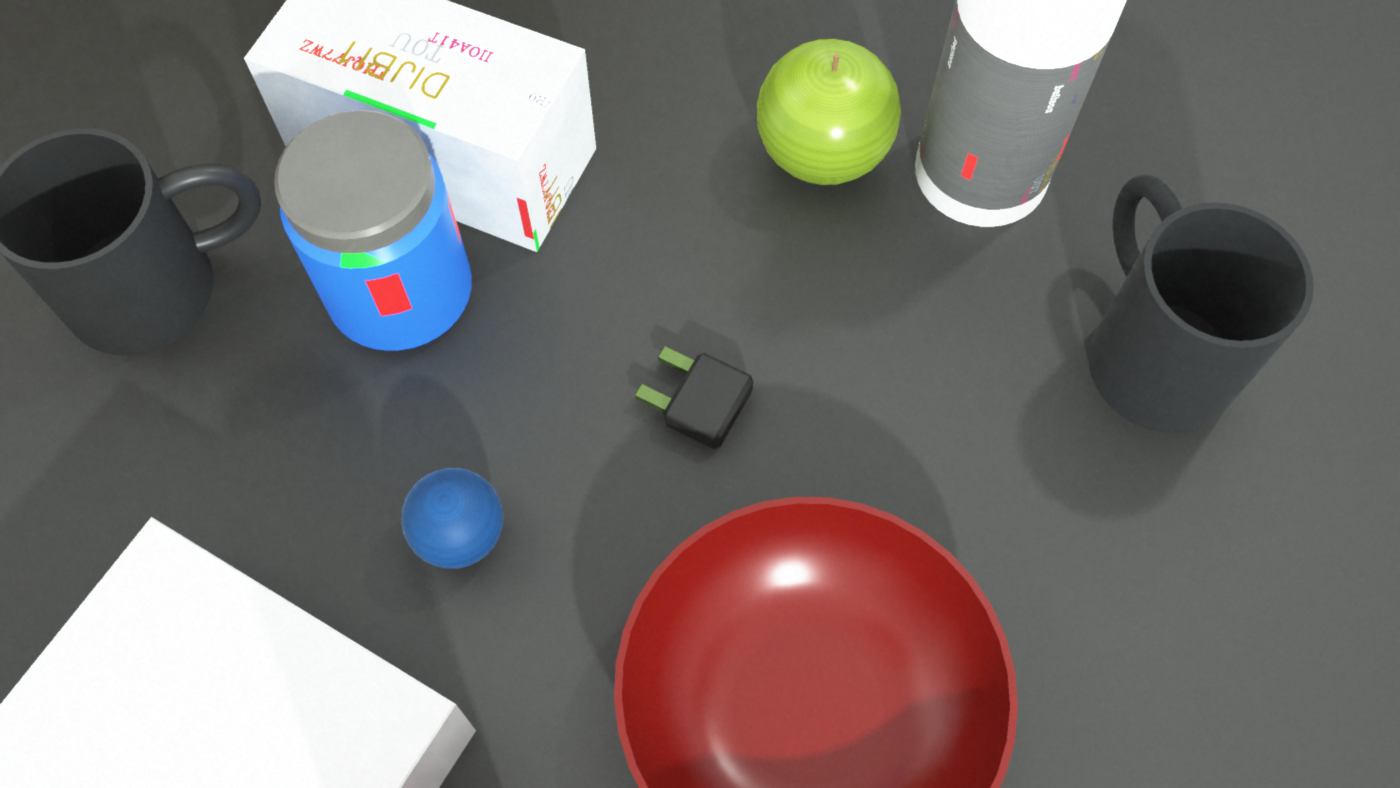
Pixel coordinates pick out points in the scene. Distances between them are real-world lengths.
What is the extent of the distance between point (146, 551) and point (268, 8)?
327 millimetres

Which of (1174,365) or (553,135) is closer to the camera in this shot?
(1174,365)

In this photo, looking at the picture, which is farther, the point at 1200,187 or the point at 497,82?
the point at 1200,187

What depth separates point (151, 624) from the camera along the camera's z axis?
0.515m

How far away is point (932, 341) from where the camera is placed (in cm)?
62.8

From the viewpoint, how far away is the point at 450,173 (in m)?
0.615

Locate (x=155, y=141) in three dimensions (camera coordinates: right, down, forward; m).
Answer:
(-0.277, -0.129, 0.676)

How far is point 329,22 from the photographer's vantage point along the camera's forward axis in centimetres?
61.0

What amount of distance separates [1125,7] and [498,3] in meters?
0.338

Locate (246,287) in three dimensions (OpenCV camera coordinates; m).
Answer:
(-0.219, -0.051, 0.639)

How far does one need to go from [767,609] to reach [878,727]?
67 millimetres

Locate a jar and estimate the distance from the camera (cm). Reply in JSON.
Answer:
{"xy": [374, 228], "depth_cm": 53.6}

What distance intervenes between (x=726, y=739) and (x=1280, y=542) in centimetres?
26.0

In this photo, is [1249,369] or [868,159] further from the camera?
[868,159]

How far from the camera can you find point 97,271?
1.839 ft

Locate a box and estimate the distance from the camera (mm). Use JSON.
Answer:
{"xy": [450, 90], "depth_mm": 594}

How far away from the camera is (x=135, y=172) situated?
0.602m

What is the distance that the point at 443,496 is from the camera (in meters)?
0.548

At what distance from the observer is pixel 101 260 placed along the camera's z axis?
55.6cm
